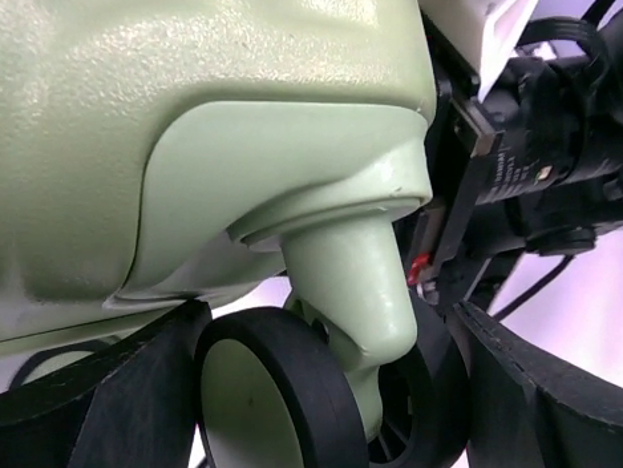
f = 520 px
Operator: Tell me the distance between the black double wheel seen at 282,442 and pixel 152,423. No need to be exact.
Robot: 3cm
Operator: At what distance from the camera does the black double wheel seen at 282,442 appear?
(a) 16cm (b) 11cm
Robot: b
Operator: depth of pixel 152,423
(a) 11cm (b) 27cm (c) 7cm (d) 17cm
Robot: a
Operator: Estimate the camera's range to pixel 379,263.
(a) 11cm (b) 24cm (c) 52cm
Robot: a
